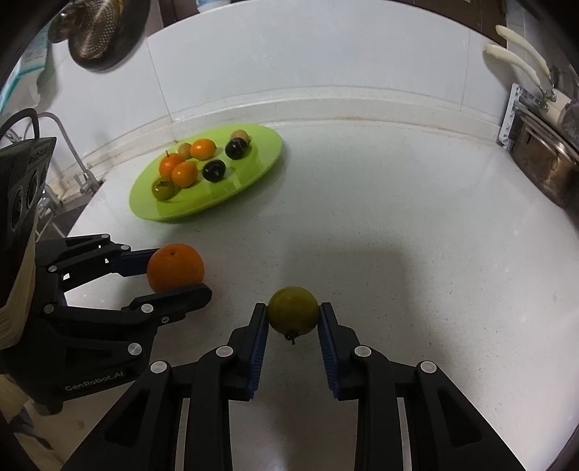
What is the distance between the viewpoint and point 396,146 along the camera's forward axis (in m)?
0.273

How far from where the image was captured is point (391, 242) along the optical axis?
174 millimetres

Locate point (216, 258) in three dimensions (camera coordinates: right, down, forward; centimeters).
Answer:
(-6.5, 0.8, 18.1)

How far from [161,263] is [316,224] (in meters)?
0.129

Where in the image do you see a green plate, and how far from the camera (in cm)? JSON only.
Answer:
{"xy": [261, 152], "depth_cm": 25.8}

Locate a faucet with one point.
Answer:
(69, 145)

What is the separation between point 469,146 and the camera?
283 millimetres

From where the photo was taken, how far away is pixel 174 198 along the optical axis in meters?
0.237

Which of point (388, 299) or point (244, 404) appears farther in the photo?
point (388, 299)

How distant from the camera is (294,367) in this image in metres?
0.124

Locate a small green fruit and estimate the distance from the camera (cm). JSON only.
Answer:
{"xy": [292, 311], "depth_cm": 10.5}

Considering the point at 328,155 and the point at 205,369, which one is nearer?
the point at 205,369

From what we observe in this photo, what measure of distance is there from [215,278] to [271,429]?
0.119m

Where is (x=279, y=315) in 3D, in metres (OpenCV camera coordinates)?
(-0.006, 0.032, 0.106)

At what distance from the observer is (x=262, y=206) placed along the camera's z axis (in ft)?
0.704

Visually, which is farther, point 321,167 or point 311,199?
point 321,167

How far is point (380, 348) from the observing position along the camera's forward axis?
4.91 inches

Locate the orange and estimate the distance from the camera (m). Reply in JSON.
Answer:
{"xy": [174, 267], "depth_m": 0.127}

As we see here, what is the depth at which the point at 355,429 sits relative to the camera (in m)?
0.095

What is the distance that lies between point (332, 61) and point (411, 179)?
0.240 m

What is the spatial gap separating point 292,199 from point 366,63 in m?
0.290

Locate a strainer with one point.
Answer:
[94,36]
